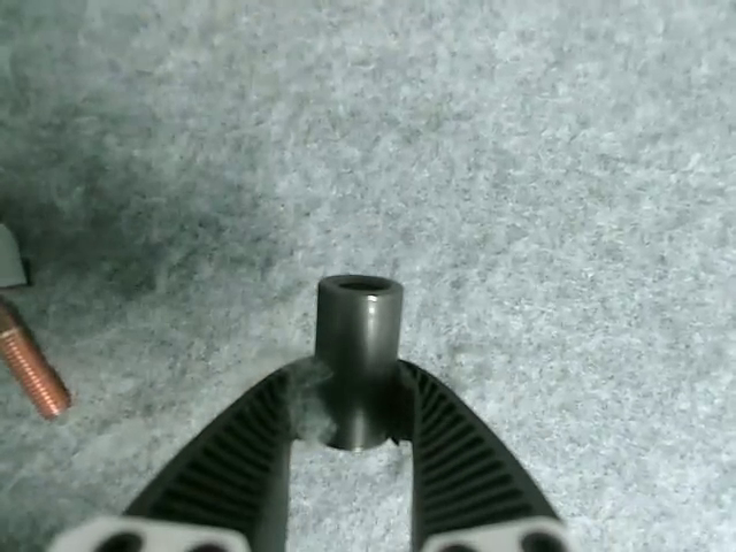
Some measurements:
distance from camera to the dark sleeve near [358, 346]?
Options: 23.0 cm | 11.2 cm | 47.2 cm
11.2 cm
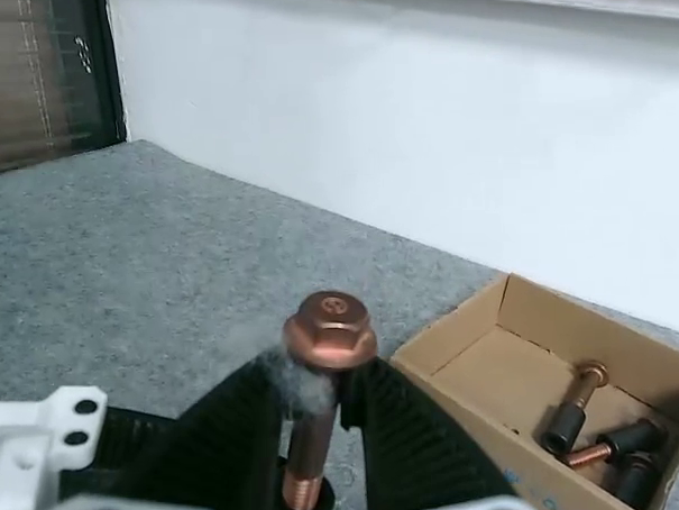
distance from camera to the copper bolt near [331, 328]?
Options: 22.4 cm | 10.9 cm
10.9 cm
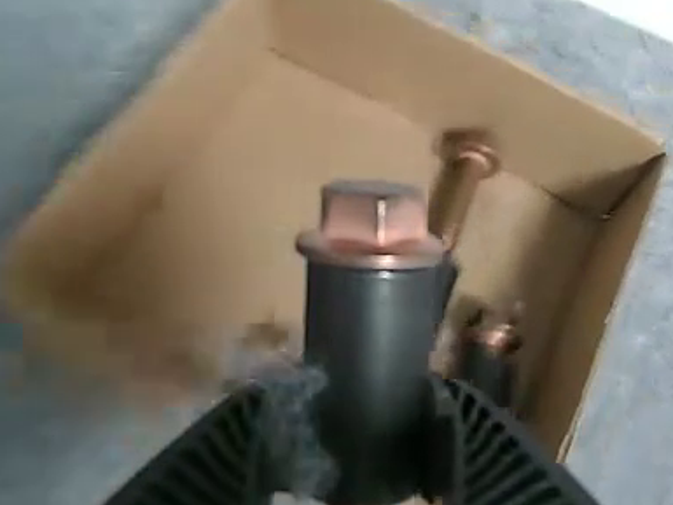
distance from camera to the cardboard box near [439, 65]?
Options: 18.8 cm | 29.5 cm
29.5 cm
